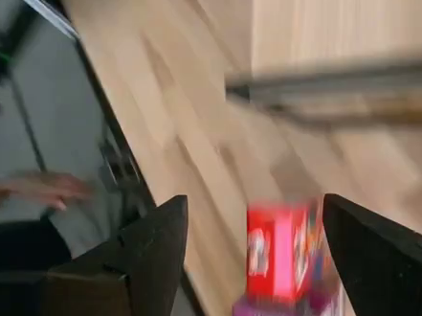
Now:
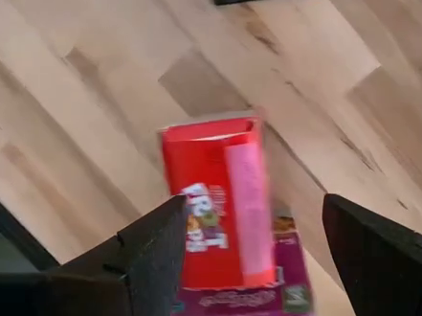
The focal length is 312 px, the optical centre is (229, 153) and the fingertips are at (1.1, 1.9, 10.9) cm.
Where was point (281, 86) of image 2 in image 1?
[346, 183]
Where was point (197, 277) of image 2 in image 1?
[252, 289]
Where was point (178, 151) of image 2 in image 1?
[253, 216]
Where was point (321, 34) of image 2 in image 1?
[379, 154]
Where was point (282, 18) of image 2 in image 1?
[351, 141]
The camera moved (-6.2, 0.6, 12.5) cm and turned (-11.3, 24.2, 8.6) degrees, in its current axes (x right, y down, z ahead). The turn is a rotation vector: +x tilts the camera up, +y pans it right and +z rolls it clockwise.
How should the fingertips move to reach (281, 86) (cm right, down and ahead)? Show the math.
In image 1: (346, 183)
Lens distortion: small
Without the rotation = (346, 183) rotated by (11.3, -24.2, -8.6) degrees = (208, 113)
Shift in x = 208 - 281 = -73 px
Pixels from centre = 208 - 229 = -21 px
Depth = (focal length * move right - pixels from centre * move ahead) / shift = (312 * (-6.2) - (-21) * 12.5) / (-73) = (-1934.4 - (-262.5)) / (-73) = -1671.9 / (-73) = 22.9 cm
Right of the camera = (x - centre x) * depth / focal length = (281 - 229) * 22.9 / 312 = 3.8 cm
Down from the camera = (y - centre y) * depth / focal length = (86 - 153) * 22.9 / 312 = -4.9 cm
Offset = (right, down, depth) - fingertips = (3.8, -4.9, 22.9) - (1.1, 1.9, 10.9) = (2.7, -6.8, 12.0) cm
Between the fingers? no
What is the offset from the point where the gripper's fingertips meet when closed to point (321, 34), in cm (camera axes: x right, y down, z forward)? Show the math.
In image 1: (379, 154)
Lens distortion: small
Without the rotation = (379, 154) rotated by (11.3, -24.2, -8.6) degrees = (233, 83)
Shift in x = 233 - 321 = -88 px
Pixels from centre = 233 - 229 = 4 px
Depth = (focal length * move right - pixels from centre * move ahead) / shift = (312 * (-6.2) - 4 * 12.5) / (-88) = (-1934.4 - 50) / (-88) = -1984.4 / (-88) = 22.6 cm
Right of the camera = (x - centre x) * depth / focal length = (321 - 229) * 22.6 / 312 = 6.7 cm
Down from the camera = (y - centre y) * depth / focal length = (34 - 153) * 22.6 / 312 = -8.6 cm
Offset = (right, down, depth) - fingertips = (6.7, -8.6, 22.6) - (1.1, 1.9, 10.9) = (5.6, -10.5, 11.7) cm
Between the fingers? no
